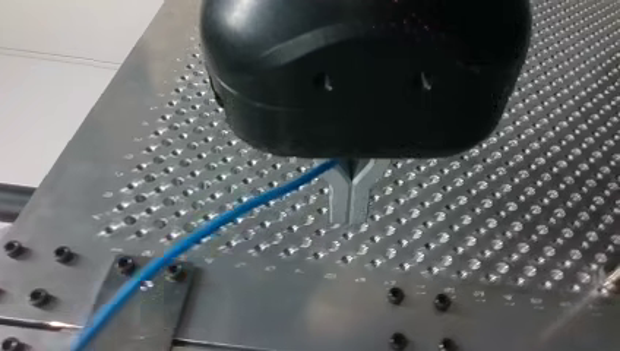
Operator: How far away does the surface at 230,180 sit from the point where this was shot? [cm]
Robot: 34.3cm
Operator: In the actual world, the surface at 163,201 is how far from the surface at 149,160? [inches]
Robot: 1.8in
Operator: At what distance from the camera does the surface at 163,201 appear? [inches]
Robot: 12.6in
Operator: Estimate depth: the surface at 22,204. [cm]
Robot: 34.2cm
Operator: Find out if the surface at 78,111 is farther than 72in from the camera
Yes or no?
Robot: No
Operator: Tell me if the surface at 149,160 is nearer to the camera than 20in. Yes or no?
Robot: Yes
